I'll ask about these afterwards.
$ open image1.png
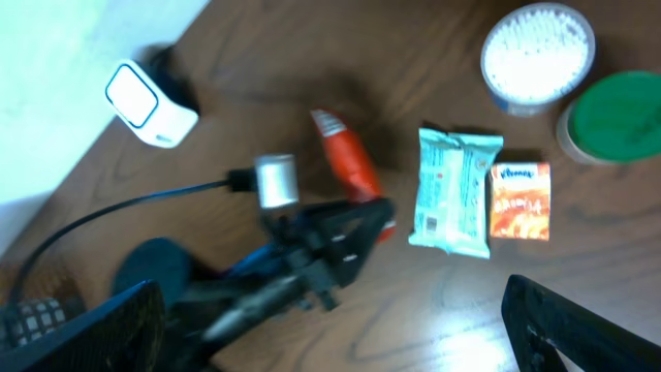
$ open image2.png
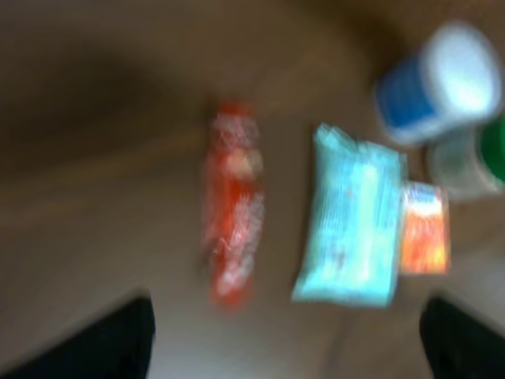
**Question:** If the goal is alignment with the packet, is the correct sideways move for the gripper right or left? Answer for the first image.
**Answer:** right

